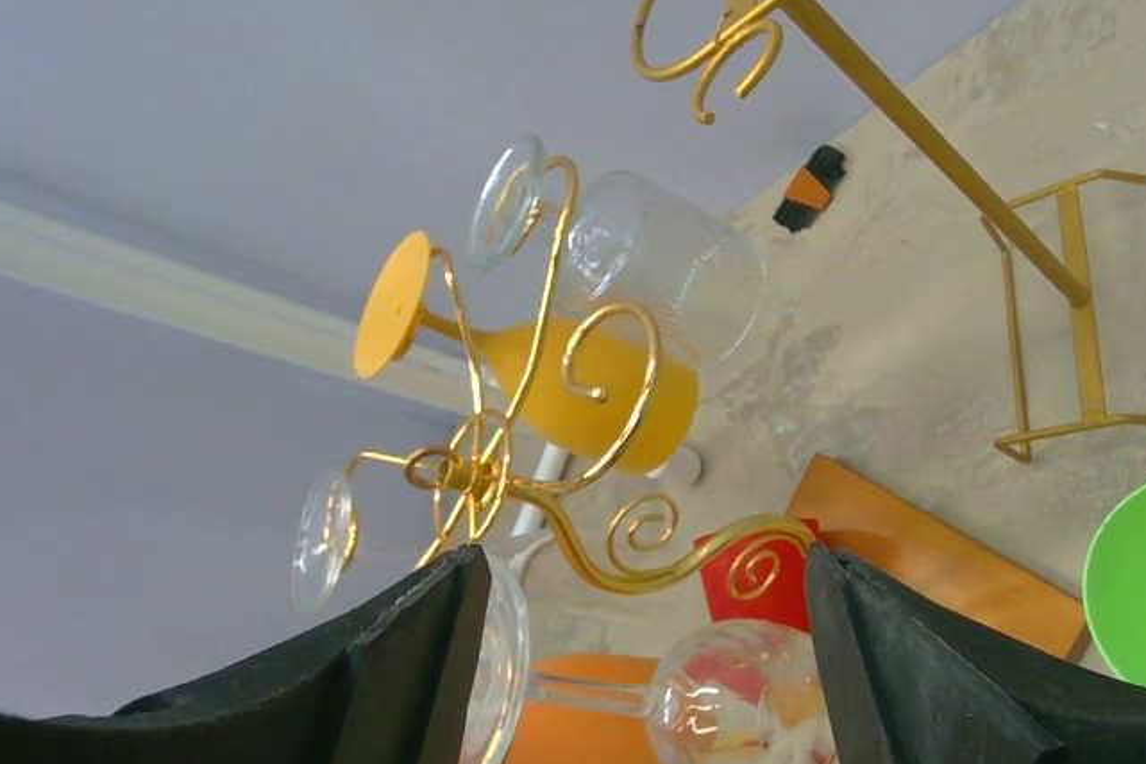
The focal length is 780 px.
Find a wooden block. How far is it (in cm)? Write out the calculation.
Position in the image: (873, 523)
Endpoints: (800, 484), (1084, 646)
Apparent size = √((1084 - 800)² + (646 - 484)²) = 327 px
Physical size ≈ 21.3 cm
Depth = focal length × physical size / apparent size = 780 × 21.3 / 327 = 50.8 cm
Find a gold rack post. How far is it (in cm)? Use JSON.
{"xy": [746, 25], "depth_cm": 23.0}
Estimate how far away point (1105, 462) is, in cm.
43.2
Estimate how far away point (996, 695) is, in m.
0.072
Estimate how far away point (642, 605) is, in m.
0.676
